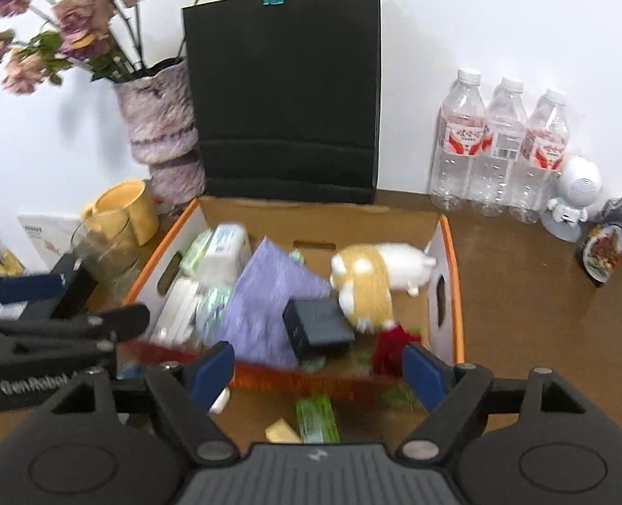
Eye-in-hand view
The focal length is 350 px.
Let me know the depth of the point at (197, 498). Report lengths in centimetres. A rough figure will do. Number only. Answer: 4
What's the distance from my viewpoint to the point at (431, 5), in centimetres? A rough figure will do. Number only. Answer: 37
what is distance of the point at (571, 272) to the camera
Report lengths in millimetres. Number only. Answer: 413
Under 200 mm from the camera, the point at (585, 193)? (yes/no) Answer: No.
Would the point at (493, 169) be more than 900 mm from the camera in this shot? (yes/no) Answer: No.
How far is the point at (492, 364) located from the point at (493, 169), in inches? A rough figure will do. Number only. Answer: 12
